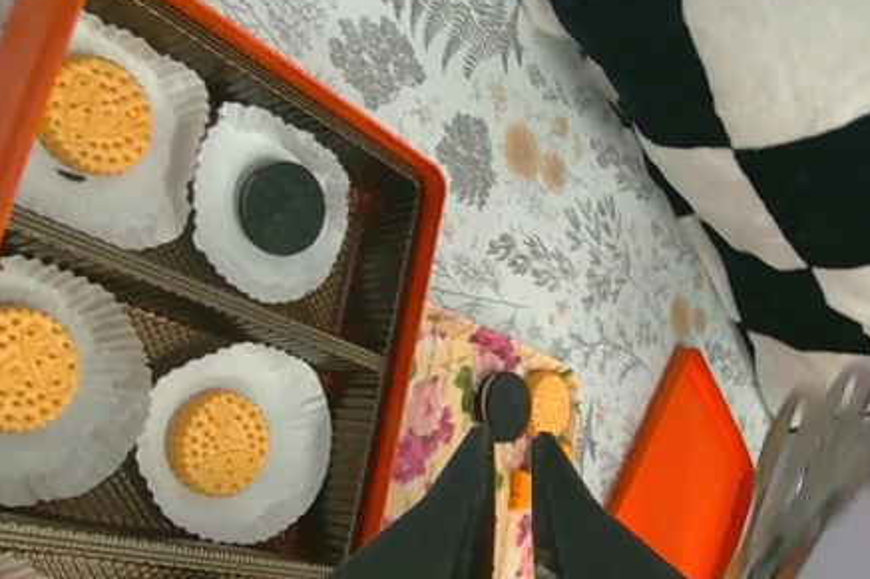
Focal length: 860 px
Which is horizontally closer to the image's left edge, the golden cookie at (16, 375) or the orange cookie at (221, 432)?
the golden cookie
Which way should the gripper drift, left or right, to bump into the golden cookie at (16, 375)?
left
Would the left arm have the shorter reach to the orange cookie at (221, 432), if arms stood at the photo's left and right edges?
yes
